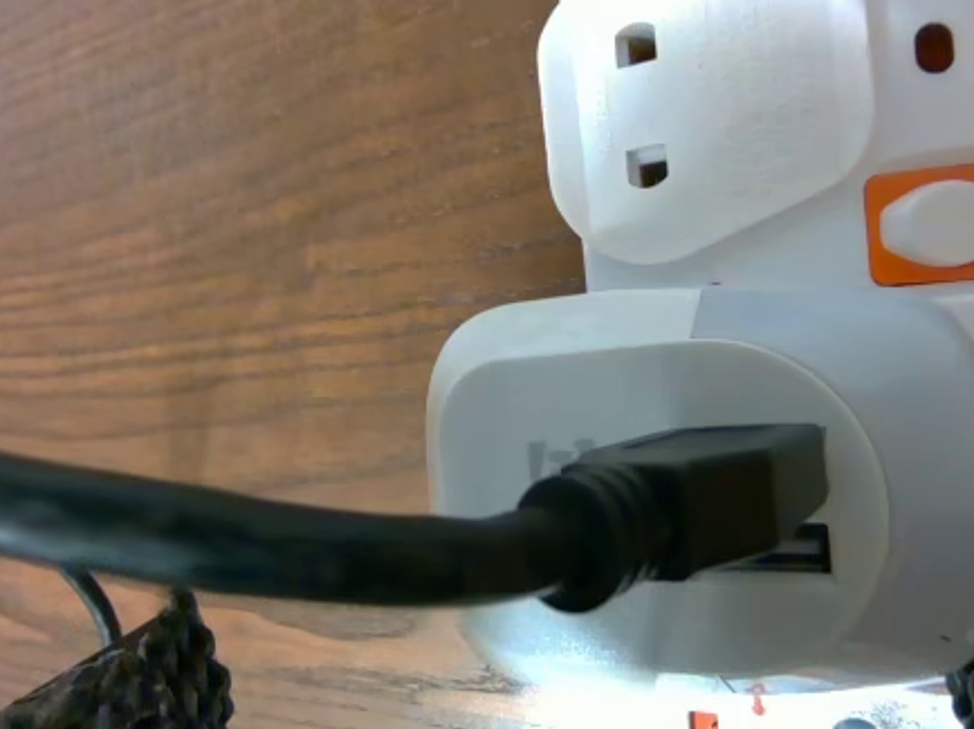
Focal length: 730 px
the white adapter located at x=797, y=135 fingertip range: 8 cm
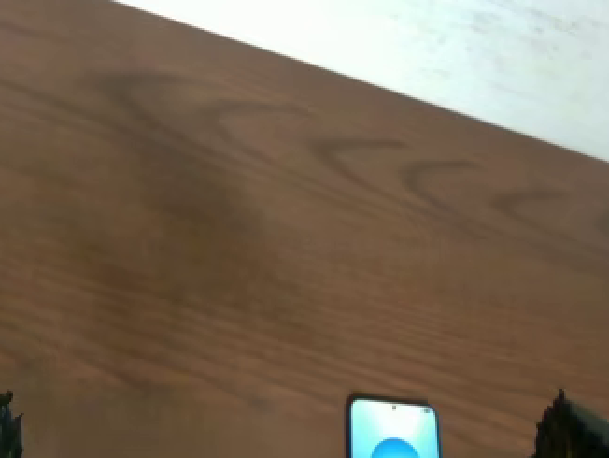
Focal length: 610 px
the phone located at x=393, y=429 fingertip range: 39 cm
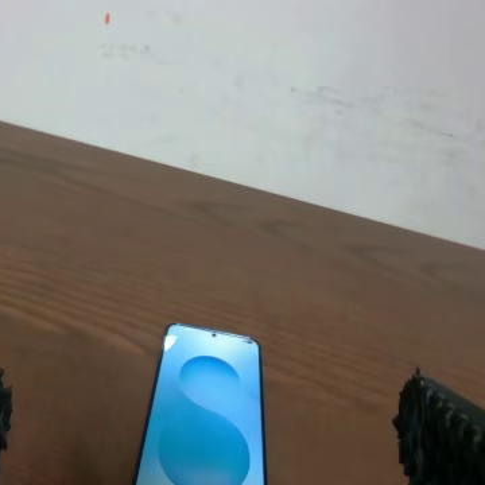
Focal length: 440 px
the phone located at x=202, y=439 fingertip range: 19 cm
